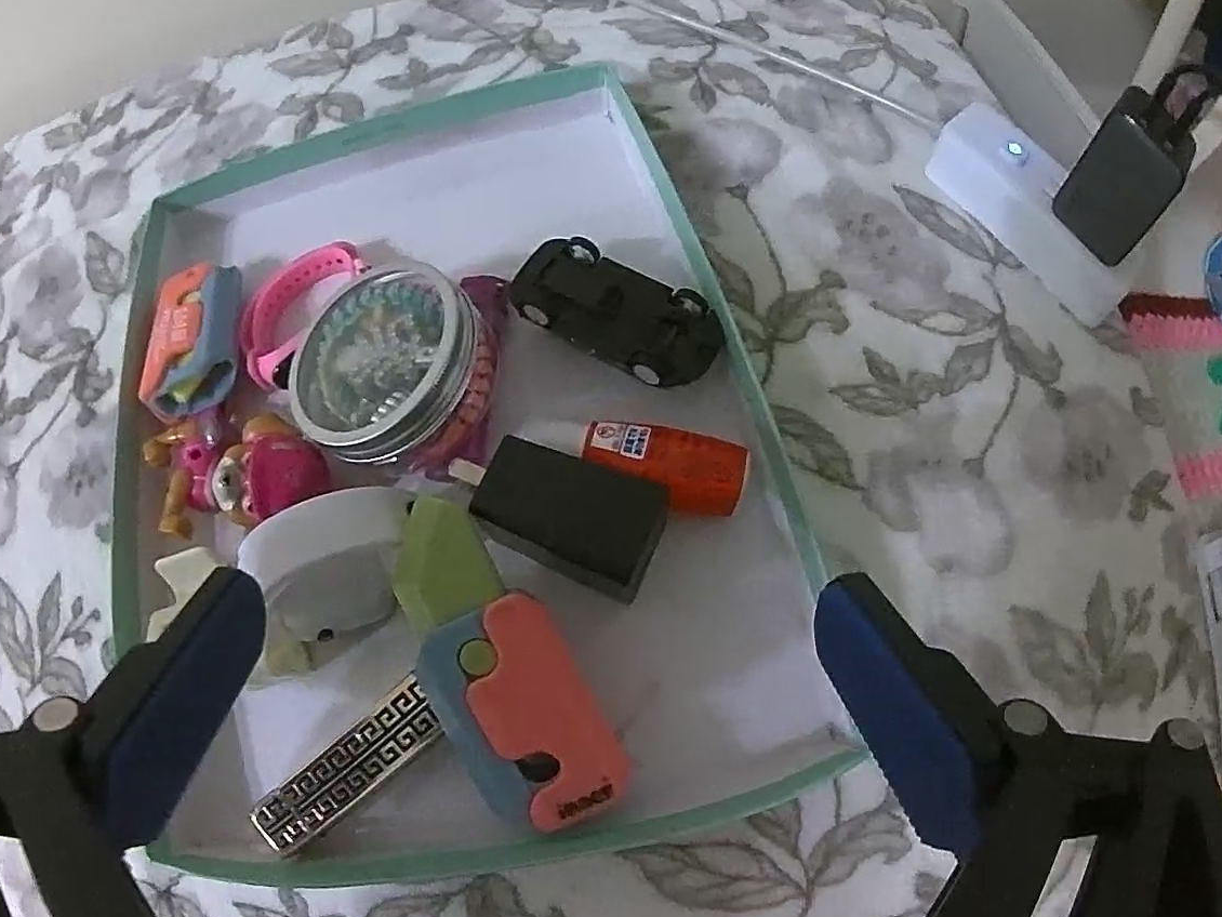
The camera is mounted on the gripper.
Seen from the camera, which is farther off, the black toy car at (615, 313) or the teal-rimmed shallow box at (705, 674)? The black toy car
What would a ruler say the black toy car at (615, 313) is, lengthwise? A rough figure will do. 0.07 metres
